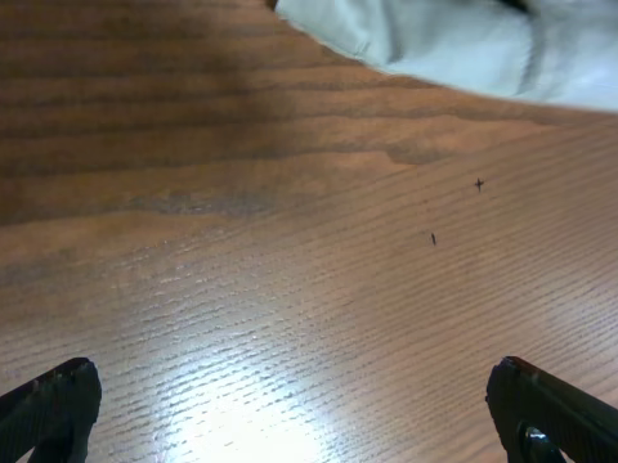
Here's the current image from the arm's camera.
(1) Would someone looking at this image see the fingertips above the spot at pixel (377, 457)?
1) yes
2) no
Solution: 1)
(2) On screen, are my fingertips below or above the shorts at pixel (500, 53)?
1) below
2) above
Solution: 1)
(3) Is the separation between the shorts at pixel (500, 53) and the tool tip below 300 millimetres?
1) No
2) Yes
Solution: 2)
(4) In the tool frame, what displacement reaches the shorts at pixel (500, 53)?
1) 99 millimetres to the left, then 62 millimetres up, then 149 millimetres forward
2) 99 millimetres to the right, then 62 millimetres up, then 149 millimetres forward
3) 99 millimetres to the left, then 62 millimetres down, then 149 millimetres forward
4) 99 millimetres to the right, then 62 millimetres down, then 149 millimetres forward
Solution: 2)
